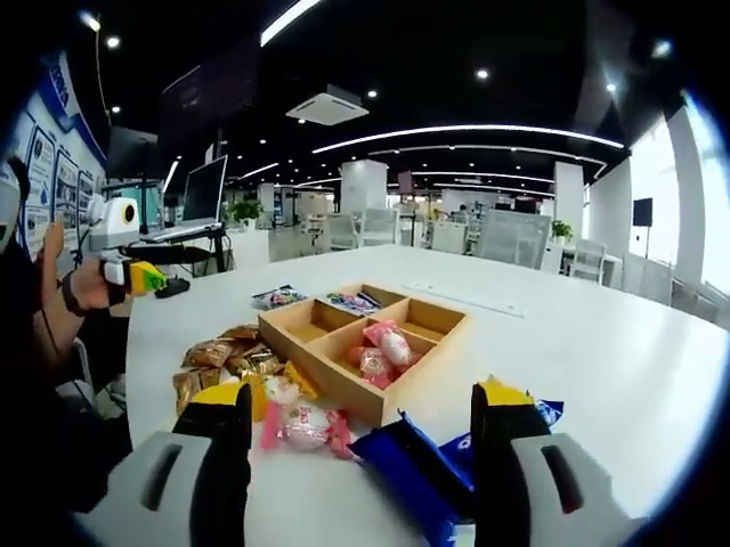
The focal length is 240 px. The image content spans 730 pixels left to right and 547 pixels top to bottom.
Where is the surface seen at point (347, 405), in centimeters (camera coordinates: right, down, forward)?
(-1.3, 11.2, 19.0)

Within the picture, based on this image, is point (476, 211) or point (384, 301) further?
point (476, 211)

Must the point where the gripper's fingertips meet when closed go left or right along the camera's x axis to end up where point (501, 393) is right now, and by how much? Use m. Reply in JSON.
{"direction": "right", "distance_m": 0.049}

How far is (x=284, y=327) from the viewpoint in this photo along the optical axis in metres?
0.316

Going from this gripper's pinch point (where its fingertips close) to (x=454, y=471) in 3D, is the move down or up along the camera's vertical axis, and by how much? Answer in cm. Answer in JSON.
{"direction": "down", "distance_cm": 5.2}

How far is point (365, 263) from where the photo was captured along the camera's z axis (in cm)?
79.3

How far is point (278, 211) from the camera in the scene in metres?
5.382

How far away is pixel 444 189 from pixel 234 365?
608.5cm

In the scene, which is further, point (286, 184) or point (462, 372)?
point (286, 184)

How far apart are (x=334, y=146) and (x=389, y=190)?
182.0 cm

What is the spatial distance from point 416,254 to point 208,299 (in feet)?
2.621

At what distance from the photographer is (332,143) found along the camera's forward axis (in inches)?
176.71

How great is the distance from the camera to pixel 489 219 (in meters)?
1.254

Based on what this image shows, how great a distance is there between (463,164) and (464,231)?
1.792 m

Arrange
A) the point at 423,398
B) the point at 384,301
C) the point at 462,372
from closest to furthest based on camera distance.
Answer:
1. the point at 423,398
2. the point at 462,372
3. the point at 384,301

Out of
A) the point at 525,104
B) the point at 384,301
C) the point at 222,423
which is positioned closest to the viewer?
the point at 222,423

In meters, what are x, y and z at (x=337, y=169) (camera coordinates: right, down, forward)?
(-0.592, -2.577, 5.268)

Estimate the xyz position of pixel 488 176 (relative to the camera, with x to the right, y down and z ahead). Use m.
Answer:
(3.160, -2.540, 5.002)

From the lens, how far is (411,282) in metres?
0.603

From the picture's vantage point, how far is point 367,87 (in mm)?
2531

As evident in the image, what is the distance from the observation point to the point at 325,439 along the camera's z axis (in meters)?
0.153

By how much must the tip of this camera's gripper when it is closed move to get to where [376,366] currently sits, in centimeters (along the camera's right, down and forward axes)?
(0.3, 3.2, 9.8)

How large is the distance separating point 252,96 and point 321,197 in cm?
502.3

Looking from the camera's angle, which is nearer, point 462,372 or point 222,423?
point 222,423

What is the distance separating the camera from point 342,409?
191 mm

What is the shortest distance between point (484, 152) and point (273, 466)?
19.820 feet

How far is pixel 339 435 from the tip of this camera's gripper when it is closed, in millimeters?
83
